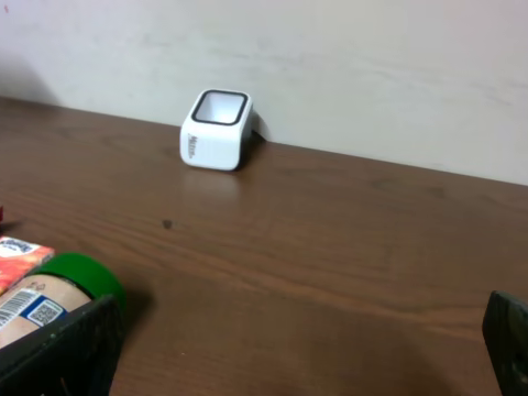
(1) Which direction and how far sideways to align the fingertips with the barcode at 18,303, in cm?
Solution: left: 16.8cm
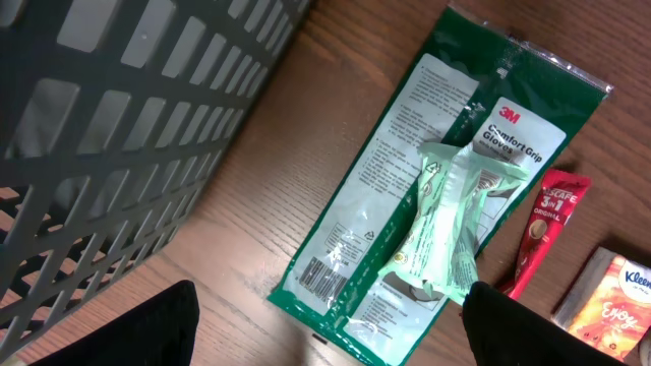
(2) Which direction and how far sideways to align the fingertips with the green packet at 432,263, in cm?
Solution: right: 7.9cm
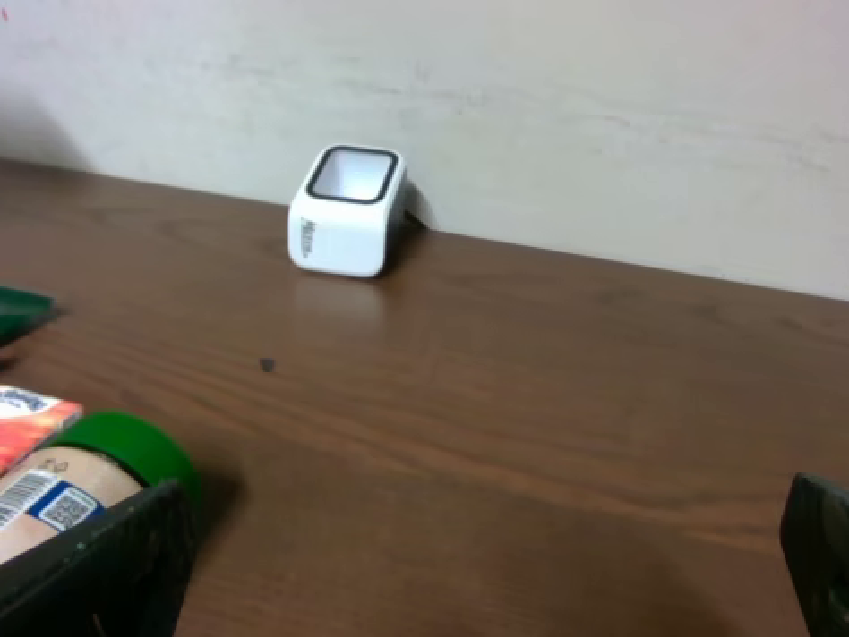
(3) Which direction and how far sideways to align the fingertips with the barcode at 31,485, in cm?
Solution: left: 16.8cm
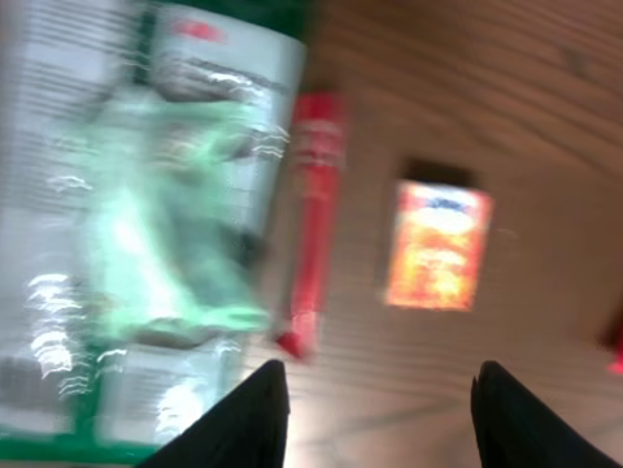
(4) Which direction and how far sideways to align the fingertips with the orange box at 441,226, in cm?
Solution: right: 3.9cm
